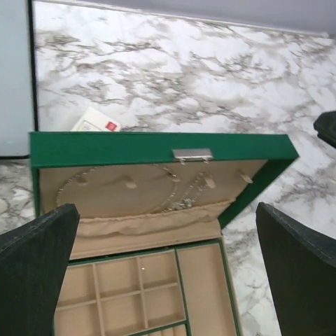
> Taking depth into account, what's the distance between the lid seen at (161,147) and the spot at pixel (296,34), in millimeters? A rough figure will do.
672 millimetres
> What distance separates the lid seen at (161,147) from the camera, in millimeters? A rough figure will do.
228 millimetres
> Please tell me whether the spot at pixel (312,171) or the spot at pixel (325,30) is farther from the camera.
the spot at pixel (325,30)
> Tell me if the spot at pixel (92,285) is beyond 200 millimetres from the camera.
yes
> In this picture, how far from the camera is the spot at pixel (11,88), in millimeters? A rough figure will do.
327 millimetres
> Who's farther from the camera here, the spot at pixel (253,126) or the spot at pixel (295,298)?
the spot at pixel (253,126)
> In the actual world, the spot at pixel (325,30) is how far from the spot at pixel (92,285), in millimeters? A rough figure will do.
819 millimetres
